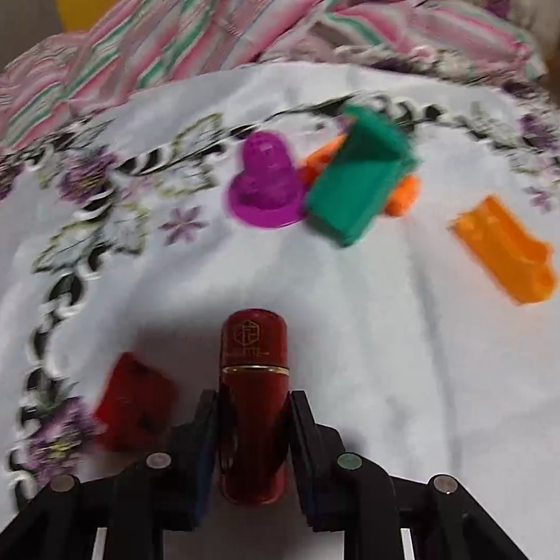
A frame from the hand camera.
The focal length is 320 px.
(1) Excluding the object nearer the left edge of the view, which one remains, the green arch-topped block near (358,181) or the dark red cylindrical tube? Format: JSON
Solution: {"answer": "the green arch-topped block"}
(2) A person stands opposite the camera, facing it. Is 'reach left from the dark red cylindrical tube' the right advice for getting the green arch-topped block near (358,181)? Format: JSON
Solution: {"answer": "yes"}
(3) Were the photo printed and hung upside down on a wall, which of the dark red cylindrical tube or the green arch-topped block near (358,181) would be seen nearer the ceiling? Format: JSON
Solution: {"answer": "the dark red cylindrical tube"}
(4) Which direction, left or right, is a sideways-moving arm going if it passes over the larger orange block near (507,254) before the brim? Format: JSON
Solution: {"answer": "left"}
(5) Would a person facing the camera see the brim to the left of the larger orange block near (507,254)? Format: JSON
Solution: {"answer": "no"}
